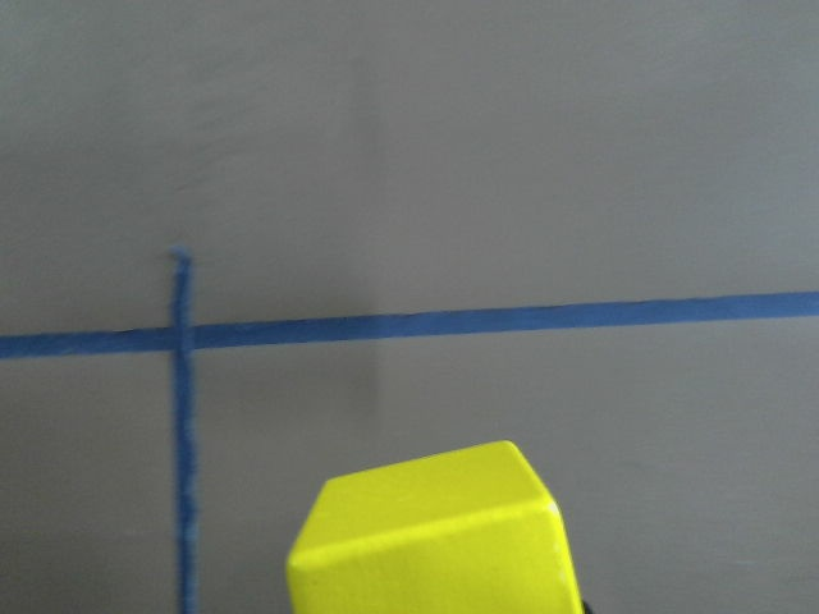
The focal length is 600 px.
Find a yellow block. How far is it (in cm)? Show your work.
Location: (456, 531)
Edge pixels: (303, 527), (563, 527)
Size in pixels = 563 − 303 = 260 px
Physical size ≈ 5.3 cm
Depth = focal length × physical size ÷ size in pixels = 600 × 5.3 ÷ 260 = 12.2 cm
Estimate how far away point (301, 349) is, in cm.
24.5
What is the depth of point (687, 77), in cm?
24.0
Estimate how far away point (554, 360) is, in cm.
24.3
